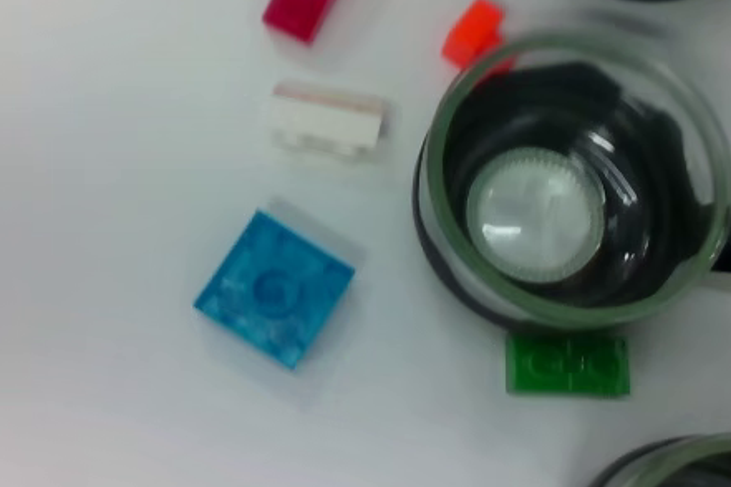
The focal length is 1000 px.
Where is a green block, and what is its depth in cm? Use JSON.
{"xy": [579, 363], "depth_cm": 26.9}
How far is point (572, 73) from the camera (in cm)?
26.5
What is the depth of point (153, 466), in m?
0.261
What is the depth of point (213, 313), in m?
0.268
